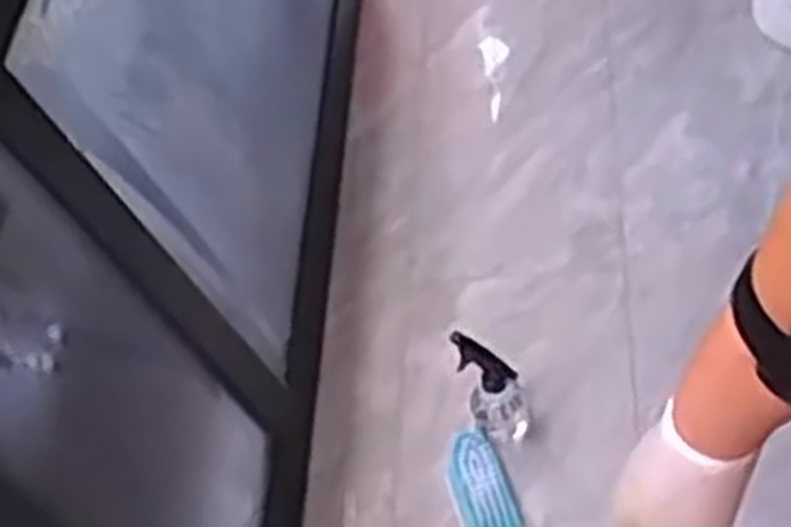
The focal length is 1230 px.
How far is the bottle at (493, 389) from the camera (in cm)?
144.4
